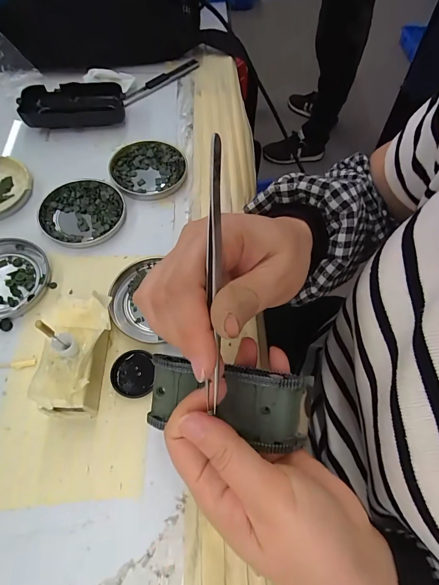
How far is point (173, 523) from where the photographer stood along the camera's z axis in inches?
8.39

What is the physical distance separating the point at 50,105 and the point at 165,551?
45.3cm

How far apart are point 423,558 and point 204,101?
0.465 metres

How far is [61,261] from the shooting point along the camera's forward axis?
0.302 m

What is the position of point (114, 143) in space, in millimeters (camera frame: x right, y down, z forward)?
(-118, -166, 378)

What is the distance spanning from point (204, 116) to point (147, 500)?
391 mm

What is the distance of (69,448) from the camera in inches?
9.10

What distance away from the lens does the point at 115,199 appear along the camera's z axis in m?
0.328

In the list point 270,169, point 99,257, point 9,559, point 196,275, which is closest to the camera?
point 196,275

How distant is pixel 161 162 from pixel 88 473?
0.296 meters

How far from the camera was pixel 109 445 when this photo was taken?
0.233 meters

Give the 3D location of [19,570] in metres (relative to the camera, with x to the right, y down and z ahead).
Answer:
(-0.122, 0.169, 0.199)

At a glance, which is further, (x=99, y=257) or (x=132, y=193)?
(x=132, y=193)

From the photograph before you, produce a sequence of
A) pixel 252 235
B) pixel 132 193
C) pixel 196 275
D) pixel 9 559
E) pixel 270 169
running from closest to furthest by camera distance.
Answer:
pixel 196 275, pixel 252 235, pixel 9 559, pixel 132 193, pixel 270 169

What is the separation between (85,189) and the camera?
333mm

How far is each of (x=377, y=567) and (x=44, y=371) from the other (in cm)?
22.0

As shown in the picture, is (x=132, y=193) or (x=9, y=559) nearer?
(x=9, y=559)

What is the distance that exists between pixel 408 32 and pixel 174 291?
2542mm

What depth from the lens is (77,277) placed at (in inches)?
11.67

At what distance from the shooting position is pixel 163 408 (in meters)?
0.205

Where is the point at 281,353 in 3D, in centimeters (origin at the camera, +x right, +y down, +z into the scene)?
(3.8, 3.8, 20.3)

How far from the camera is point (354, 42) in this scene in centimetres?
121.5

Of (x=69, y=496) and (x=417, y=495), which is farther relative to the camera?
(x=69, y=496)
